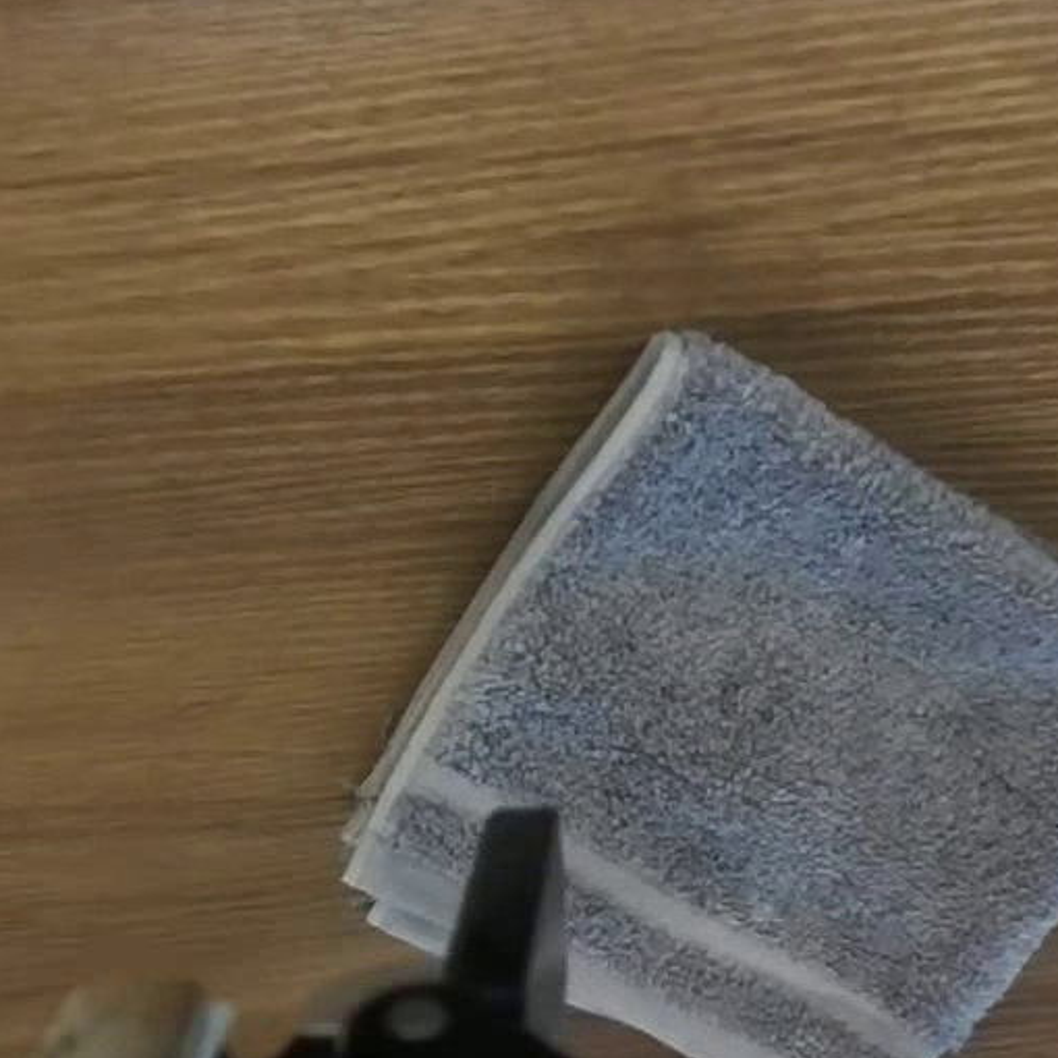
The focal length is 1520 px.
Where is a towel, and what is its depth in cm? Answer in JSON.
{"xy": [849, 720], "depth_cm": 37.5}
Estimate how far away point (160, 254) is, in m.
0.348
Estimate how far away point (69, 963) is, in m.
0.416
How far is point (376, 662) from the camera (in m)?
0.389
